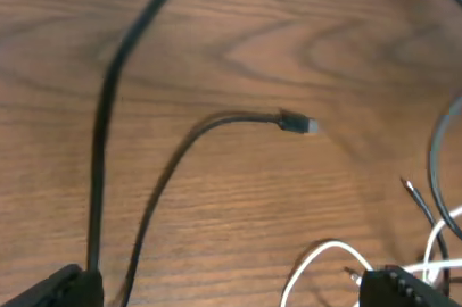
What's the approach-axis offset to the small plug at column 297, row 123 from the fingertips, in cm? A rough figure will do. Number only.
26

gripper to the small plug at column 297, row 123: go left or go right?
right

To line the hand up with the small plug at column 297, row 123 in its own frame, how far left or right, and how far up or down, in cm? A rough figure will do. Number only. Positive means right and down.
(6, 5)

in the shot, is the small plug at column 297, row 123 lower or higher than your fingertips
higher

